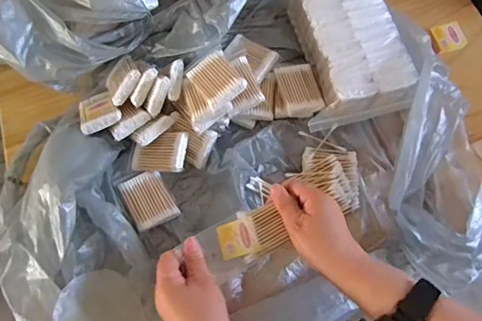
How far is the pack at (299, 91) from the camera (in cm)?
60.9
